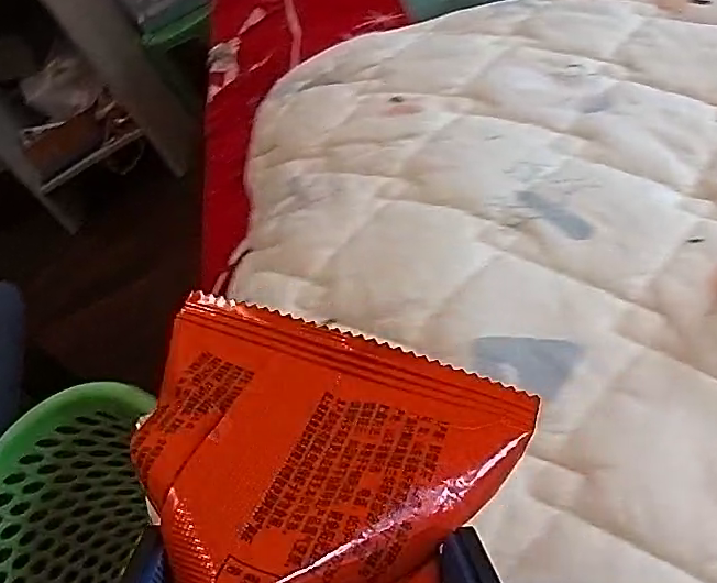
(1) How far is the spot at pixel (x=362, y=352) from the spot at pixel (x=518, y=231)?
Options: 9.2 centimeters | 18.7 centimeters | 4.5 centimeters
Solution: 18.7 centimeters
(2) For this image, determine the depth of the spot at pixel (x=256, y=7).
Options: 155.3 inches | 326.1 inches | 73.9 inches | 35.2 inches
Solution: 35.2 inches
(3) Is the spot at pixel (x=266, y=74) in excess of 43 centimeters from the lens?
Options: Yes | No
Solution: Yes
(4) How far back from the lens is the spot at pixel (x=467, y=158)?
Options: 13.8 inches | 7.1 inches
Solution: 13.8 inches
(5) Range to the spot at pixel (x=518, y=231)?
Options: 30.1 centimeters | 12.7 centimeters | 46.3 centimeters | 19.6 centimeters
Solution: 30.1 centimeters
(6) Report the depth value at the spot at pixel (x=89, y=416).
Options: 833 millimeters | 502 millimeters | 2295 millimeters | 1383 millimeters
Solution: 502 millimeters
